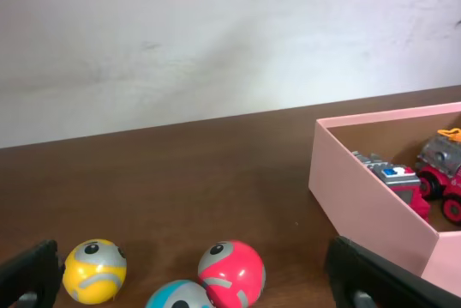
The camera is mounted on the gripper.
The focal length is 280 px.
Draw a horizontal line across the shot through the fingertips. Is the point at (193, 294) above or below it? The point at (193, 294) appears below the fingertips in the shot.
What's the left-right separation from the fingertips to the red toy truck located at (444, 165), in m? About 0.279 metres to the right, I think.
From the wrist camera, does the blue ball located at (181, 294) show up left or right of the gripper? Confirmed: left.
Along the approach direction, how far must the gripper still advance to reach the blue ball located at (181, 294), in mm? Still 66 millimetres.
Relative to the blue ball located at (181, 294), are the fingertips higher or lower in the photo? The fingertips are higher in the photo.
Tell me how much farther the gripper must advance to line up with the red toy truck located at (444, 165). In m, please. Around 0.203 metres to go.
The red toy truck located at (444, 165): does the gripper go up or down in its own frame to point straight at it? It's down in the gripper's frame.
